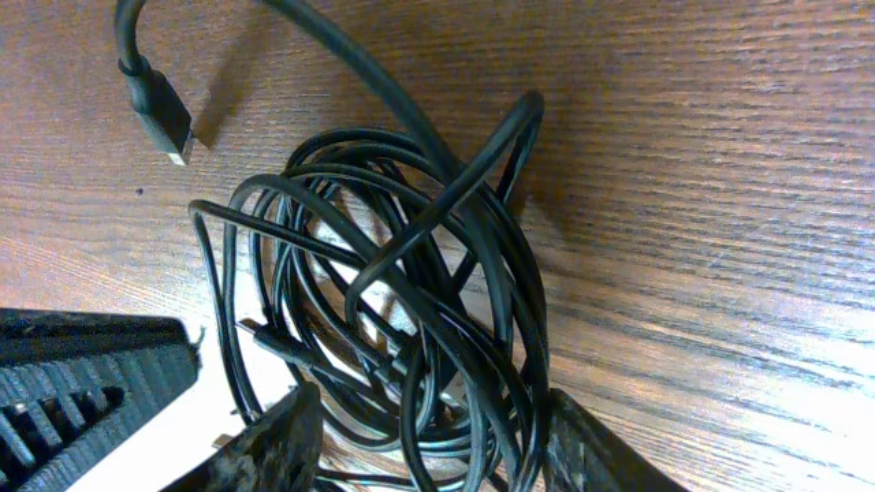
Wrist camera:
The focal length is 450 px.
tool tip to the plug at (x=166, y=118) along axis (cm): 8
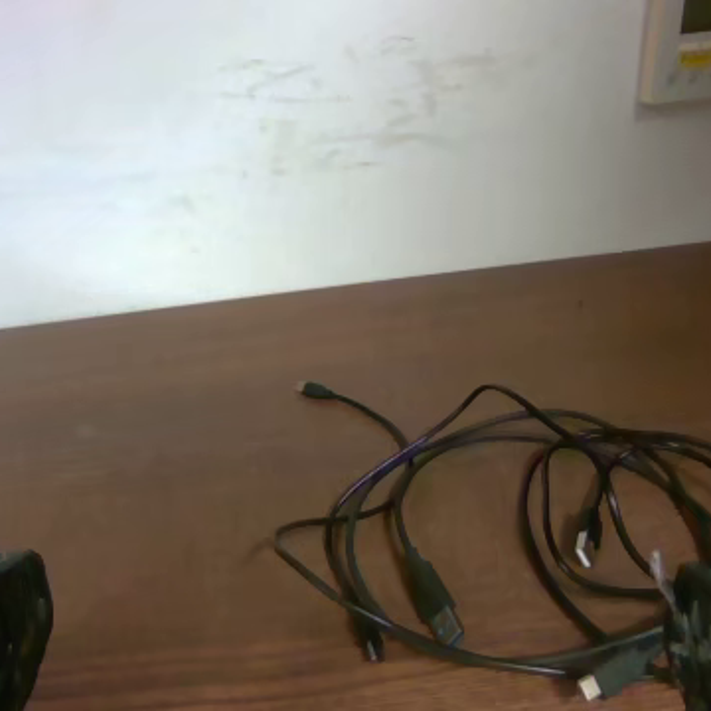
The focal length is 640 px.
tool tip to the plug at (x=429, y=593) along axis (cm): 15
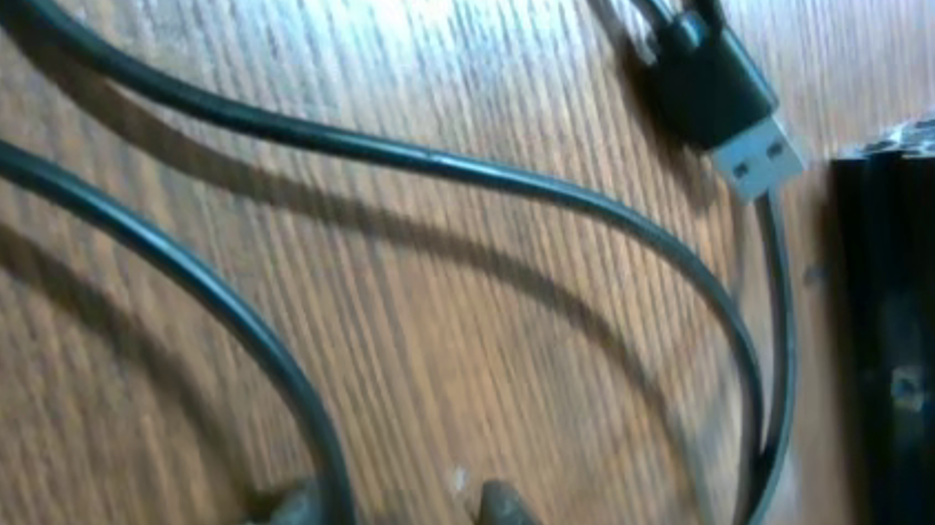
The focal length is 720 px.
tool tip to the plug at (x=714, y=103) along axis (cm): 5
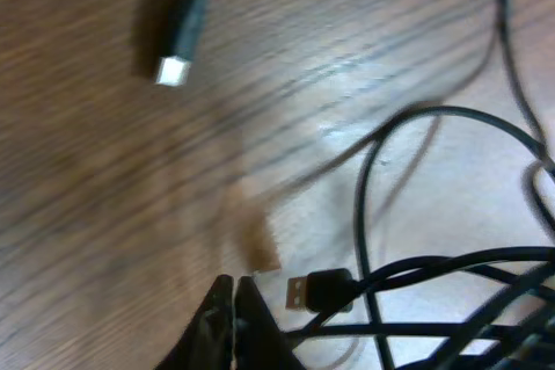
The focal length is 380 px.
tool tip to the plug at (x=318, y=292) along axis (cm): 4
